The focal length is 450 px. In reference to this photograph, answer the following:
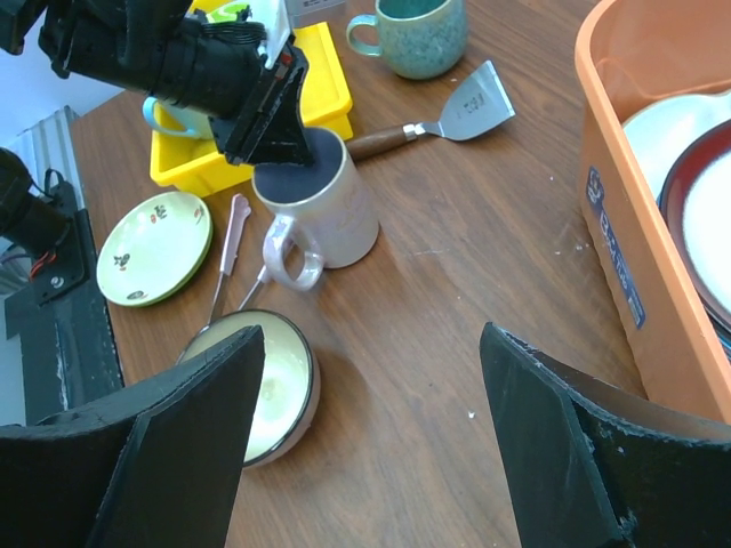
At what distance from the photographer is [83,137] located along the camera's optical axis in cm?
70.1

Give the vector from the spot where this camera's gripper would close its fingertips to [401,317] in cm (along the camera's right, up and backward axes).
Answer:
(2.6, -1.6, -26.8)

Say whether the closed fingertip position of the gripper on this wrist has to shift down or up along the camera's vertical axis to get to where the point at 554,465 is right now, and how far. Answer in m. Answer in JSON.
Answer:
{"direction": "down", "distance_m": 0.019}

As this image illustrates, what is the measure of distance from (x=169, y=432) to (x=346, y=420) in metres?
0.319

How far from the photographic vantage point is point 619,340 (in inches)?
14.12

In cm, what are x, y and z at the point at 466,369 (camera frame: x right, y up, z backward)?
(7.8, -7.5, -38.1)

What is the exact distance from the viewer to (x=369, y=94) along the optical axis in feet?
1.869

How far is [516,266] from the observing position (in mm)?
411

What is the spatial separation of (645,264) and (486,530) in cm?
21.7

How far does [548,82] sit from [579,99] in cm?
4.3

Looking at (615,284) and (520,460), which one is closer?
(520,460)

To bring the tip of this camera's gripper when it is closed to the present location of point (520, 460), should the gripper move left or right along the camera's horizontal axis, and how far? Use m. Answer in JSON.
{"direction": "right", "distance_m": 0.037}

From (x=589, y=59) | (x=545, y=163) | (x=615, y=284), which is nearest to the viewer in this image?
(x=589, y=59)

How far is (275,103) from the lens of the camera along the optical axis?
317 mm

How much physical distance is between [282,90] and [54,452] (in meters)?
0.303

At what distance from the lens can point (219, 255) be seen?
20.12 inches

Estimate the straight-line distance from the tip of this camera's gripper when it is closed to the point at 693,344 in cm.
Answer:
15.1

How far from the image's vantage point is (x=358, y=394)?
1.298 ft

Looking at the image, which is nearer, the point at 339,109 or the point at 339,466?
the point at 339,466

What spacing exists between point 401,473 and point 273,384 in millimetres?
138

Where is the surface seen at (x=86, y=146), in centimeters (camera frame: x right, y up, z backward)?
(-44.6, 20.8, -68.7)

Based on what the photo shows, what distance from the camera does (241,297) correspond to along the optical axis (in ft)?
1.562

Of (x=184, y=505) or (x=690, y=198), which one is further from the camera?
(x=690, y=198)

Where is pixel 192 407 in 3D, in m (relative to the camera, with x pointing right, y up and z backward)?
(-0.037, -0.026, -0.092)

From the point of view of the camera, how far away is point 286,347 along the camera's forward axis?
1.286 feet

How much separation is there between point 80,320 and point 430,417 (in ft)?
1.380

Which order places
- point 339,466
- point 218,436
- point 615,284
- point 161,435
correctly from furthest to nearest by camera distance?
point 339,466 → point 615,284 → point 218,436 → point 161,435
